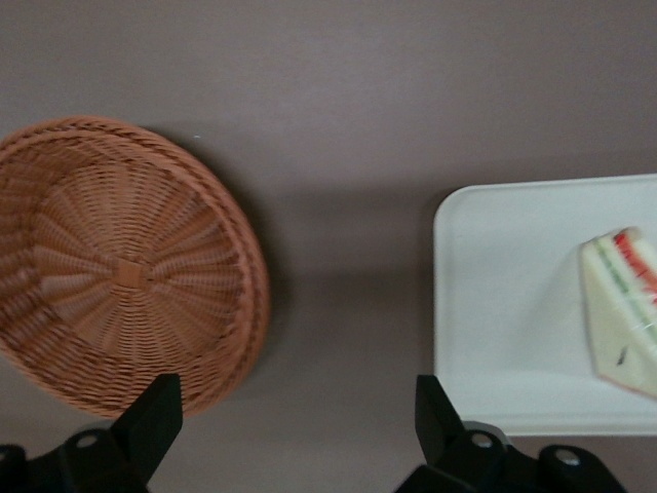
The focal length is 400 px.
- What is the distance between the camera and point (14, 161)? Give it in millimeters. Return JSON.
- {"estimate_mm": 336}
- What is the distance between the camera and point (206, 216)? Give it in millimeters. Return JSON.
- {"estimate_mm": 370}
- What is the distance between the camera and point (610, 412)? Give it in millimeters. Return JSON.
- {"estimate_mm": 410}
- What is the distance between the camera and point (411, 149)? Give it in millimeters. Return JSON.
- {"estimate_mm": 354}
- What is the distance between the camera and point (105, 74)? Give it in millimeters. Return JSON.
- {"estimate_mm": 357}
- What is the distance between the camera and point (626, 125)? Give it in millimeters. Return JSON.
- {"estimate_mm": 334}
